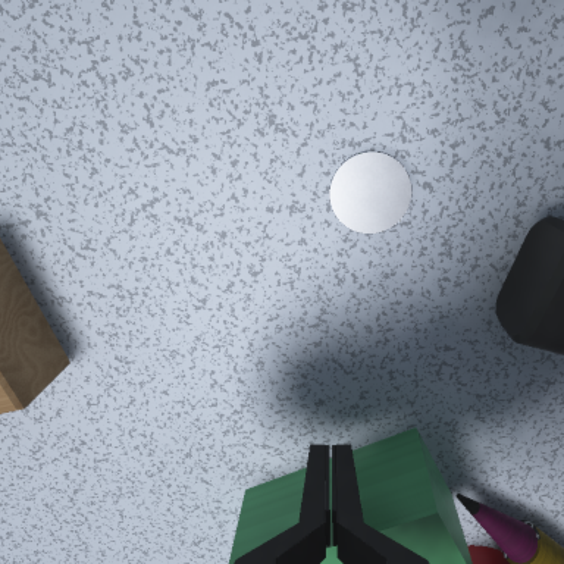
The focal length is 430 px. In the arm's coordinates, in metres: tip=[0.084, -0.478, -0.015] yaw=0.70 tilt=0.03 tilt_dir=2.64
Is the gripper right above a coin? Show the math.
Coin: pixel (370, 193)
Going straight down, the gripper lands at: (331, 417)
Offset right in the image ~ 0.013 m
Offset up in the image ~ 0.085 m
Image right, in the arm's axes = (cos(yaw), sin(yaw)) = (cos(0.70), sin(0.70)) = (0.765, 0.644)
Image up, in the arm's axes = (-sin(yaw), cos(yaw)) = (-0.644, 0.765)
Move = offset right * image right + offset up * image up = 0.013 * (0.765, 0.644) + 0.085 * (-0.644, 0.765) = (-0.045, 0.073) m
New position = tip + move = (0.084, -0.478) + (-0.045, 0.073) = (0.039, -0.405) m
Length of the move = sqrt((-0.045)**2 + 0.073**2) = 0.086 m
Lined up (within 0.02 m)? 0.086 >= 0.02, so no
